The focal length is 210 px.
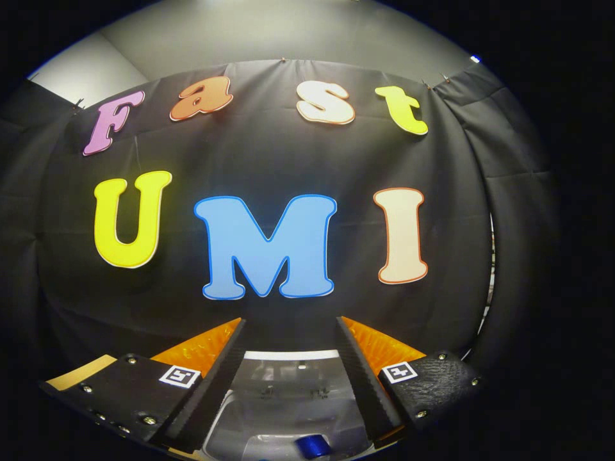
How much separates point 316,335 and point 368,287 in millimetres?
204

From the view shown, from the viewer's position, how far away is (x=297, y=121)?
541 mm

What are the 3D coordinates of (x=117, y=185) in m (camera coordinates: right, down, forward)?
(-0.553, -0.160, 0.394)

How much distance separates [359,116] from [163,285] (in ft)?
2.739

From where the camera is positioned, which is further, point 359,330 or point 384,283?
point 384,283

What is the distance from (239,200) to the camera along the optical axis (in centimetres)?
48.2

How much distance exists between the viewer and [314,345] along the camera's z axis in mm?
482

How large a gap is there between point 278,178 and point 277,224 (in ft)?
0.443

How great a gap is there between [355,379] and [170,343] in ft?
2.000

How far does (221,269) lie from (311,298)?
0.235m

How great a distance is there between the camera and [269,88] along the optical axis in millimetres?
548

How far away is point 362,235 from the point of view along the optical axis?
52.8 cm

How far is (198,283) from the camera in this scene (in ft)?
1.487

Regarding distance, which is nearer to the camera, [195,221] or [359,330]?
[359,330]

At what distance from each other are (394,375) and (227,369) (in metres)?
0.085

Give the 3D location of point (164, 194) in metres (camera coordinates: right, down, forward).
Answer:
(-0.379, -0.113, 0.449)

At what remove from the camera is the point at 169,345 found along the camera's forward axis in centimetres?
41.1

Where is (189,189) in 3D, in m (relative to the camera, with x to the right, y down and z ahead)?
(-0.305, -0.126, 0.466)

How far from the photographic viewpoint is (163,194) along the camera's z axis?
447mm

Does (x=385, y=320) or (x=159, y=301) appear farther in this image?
(x=385, y=320)

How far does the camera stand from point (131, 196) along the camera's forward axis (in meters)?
0.414
